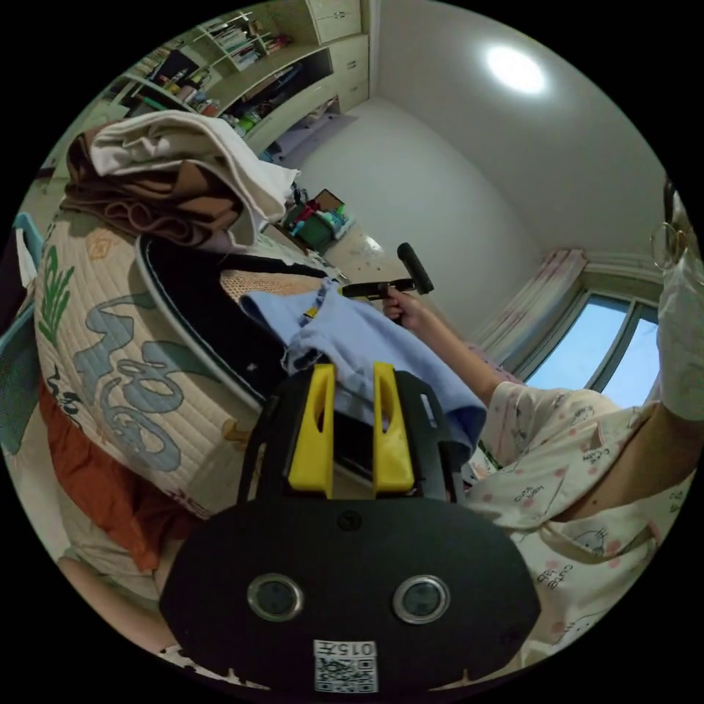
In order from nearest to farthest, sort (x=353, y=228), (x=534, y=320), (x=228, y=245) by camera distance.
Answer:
1. (x=228, y=245)
2. (x=534, y=320)
3. (x=353, y=228)

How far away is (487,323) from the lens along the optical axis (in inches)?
83.97

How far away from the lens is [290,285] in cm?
34.6

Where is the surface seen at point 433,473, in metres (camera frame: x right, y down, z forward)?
(0.028, 0.039, 0.062)

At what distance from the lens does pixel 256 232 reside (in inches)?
5.70

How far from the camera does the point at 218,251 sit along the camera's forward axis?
15.6 centimetres

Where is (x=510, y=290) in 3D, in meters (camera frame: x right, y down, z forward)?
(1.897, -0.849, 2.005)

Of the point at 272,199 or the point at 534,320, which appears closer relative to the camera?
the point at 272,199

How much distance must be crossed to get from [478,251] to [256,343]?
2608 millimetres

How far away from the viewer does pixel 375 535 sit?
0.137ft

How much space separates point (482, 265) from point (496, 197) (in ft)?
3.189

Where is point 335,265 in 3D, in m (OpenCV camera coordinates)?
(-0.192, -0.959, 1.961)

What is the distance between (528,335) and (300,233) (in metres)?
2.294

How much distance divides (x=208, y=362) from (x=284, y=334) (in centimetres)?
6.4

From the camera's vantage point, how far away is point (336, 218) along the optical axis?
165.4 centimetres

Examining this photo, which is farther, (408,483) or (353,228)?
(353,228)

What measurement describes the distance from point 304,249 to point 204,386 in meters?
1.712

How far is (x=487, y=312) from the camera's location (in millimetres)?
2118

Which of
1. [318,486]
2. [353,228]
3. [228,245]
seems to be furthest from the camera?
[353,228]

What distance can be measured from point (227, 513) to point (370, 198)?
248.0 cm

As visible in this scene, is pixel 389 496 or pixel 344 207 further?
pixel 344 207

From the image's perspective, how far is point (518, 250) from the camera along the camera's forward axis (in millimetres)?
1838

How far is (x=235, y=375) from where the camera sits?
10.4 cm
